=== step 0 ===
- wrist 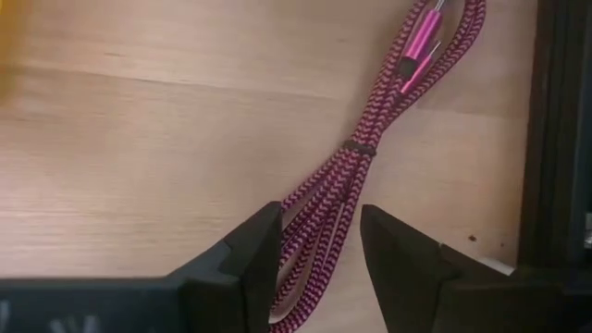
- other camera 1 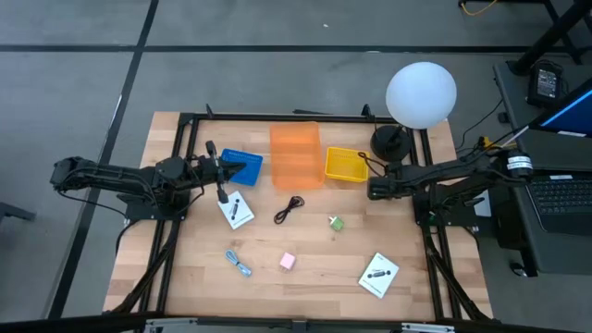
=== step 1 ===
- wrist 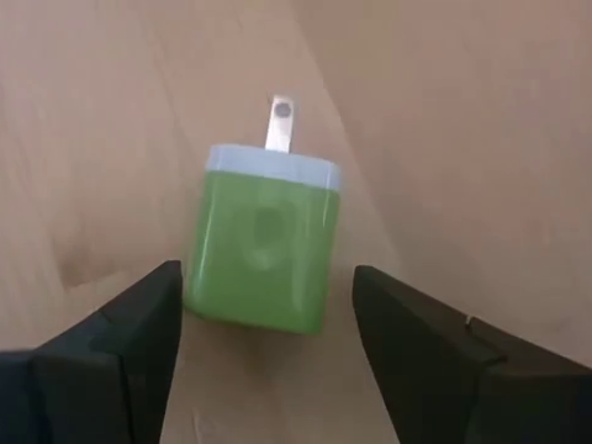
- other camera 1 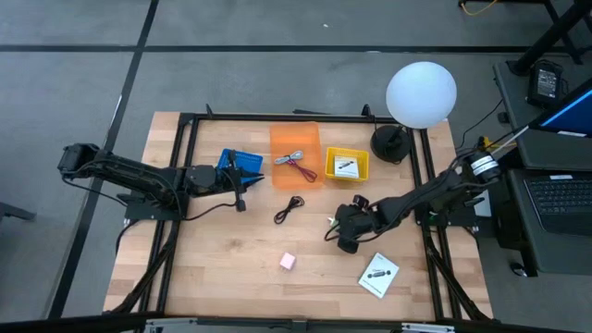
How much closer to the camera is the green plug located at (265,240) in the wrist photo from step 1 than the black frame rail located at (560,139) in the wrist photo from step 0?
2.9 centimeters
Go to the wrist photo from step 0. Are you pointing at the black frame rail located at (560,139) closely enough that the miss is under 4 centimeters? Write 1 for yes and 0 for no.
0
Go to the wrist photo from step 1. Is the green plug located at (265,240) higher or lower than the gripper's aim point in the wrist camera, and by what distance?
2.3 centimeters up
